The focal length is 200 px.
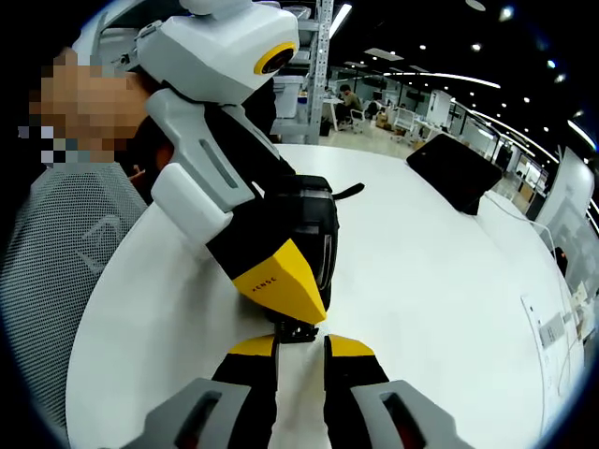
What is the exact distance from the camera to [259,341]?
8.9 centimetres

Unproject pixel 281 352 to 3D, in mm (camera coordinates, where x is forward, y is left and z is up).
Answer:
(124, 15, -80)

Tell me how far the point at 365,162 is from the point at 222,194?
409 millimetres

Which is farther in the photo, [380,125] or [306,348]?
[380,125]

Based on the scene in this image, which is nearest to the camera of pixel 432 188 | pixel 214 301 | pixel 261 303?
pixel 261 303

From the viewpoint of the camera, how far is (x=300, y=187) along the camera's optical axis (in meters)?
0.12

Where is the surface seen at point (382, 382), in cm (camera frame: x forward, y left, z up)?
(6.2, -3.4, -6.0)

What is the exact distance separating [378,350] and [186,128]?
0.591 feet

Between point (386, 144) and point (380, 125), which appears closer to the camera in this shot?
point (386, 144)

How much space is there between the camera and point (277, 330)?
13.0 centimetres

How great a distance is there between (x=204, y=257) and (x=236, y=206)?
0.438 ft

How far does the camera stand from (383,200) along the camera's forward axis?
285 mm

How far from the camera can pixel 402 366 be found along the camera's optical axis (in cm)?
11.6

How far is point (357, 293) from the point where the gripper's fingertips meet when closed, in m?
0.06

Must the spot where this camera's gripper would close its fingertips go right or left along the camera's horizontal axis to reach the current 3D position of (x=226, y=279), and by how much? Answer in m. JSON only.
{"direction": "left", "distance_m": 0.072}

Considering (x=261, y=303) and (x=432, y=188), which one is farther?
(x=432, y=188)

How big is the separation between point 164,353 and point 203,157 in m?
0.14

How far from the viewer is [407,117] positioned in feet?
11.45

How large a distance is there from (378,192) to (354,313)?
0.22m

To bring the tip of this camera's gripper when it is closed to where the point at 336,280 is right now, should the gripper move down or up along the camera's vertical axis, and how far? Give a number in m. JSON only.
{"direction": "up", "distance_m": 0.025}

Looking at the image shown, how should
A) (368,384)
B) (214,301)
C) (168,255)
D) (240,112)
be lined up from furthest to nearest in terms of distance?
(168,255)
(214,301)
(240,112)
(368,384)

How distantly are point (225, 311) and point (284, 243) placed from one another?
0.10 meters

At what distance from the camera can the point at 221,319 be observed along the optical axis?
5.39 inches

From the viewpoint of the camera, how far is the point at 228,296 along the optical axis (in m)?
0.15

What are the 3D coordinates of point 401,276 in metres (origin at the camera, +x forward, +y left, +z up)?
(0.181, -0.102, -0.038)

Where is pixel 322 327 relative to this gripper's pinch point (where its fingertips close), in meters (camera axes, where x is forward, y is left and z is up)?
(0.015, -0.012, -0.006)

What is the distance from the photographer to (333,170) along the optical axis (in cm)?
35.0
